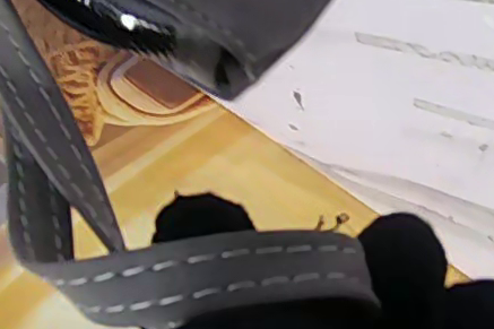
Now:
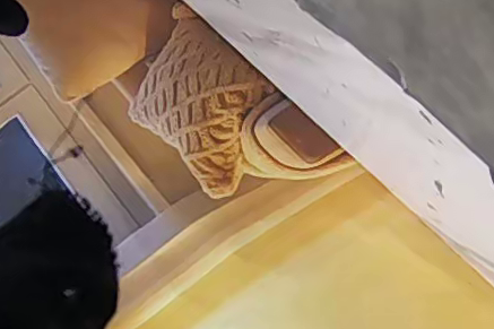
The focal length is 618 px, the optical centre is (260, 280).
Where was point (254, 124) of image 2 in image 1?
[110, 77]
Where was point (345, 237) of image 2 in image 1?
[213, 173]
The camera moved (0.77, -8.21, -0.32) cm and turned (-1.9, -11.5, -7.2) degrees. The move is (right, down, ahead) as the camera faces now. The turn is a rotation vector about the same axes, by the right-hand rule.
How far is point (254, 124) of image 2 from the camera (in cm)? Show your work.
Match in image 1: (110, 77)
Lens distortion: small
Corrected for the turn = (110, 77) rotated by (1.9, 11.5, 7.2) degrees = (263, 50)
Parallax in y = 50 − 124 = -74 px
Pixels from centre = 50 − 280 = -230 px
Depth = (focal length × move down − pixels from centre × move ahead) / parallax = (618 × (-8.21) − (-230) × (-0.32)) / (-74) = (-5073.78 − 73.6) / (-74) = -5147.38 / (-74) = 69.6 cm
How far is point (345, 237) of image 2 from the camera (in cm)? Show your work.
Match in image 1: (213, 173)
Lens distortion: small
Corrected for the turn = (213, 173) rotated by (1.9, 11.5, 7.2) degrees = (353, 154)
Parallax in y = 154 − 237 = -83 px
Pixels from centre = 154 − 280 = -126 px
Depth = (focal length × move down − pixels from centre × move ahead) / parallax = (618 × (-8.21) − (-126) × (-0.32)) / (-83) = (-5073.78 − 40.32) / (-83) = -5114.1 / (-83) = 61.6 cm
